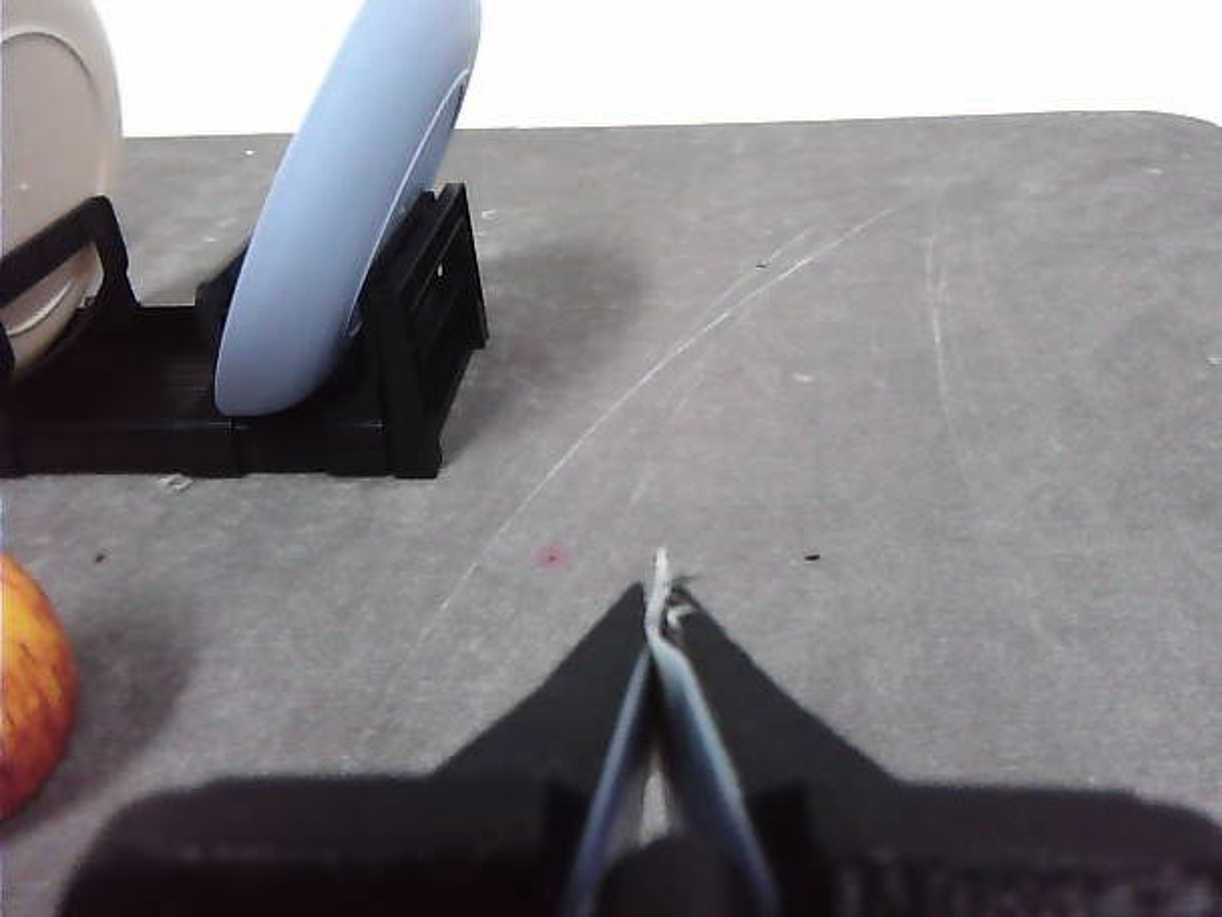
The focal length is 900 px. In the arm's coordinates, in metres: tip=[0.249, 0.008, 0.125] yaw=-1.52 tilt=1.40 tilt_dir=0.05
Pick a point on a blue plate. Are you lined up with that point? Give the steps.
Blue plate: pixel (352, 206)
Spot straight below the gripper: below the picture
Error right in the picture ~ -0.094 m
Error up in the picture ~ 0.176 m
Picture right, in the arm's axes = (cos(yaw), sin(yaw)) = (cos(-1.52), sin(-1.52)) = (0.051, -0.999)
Picture up, in the arm's axes = (-sin(yaw), cos(yaw)) = (0.999, 0.051)
Move = error right * picture right + error up * picture up = -0.094 * (0.051, -0.999) + 0.176 * (0.999, 0.051) = (0.171, 0.103) m
Goal = tip + move = (0.249, 0.008) + (0.171, 0.103) = (0.420, 0.111) m
Length of the move = sqrt(0.171**2 + 0.103**2) = 0.200 m
Lined up (within 0.02 m)? 0.200 >= 0.02, so no
